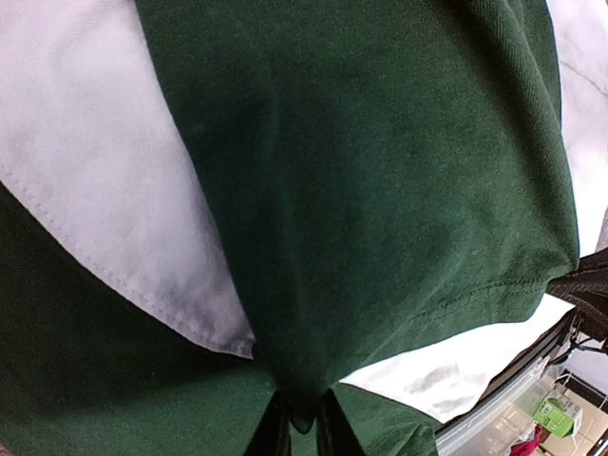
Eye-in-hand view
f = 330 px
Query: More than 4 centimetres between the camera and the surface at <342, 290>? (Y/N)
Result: Y.
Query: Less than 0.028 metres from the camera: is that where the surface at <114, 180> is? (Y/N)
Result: N.
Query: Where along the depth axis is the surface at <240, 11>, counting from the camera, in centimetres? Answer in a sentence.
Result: In camera coordinates, the surface at <240, 11> has a depth of 6.1 centimetres.
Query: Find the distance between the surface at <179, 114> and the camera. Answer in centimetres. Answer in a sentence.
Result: The surface at <179, 114> is at a depth of 7.0 centimetres.
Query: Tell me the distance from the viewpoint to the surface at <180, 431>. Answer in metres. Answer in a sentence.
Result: The surface at <180, 431> has a depth from the camera of 0.102 metres.
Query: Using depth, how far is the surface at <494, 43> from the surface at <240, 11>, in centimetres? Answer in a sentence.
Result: The distance from the surface at <494, 43> to the surface at <240, 11> is 7.9 centimetres.
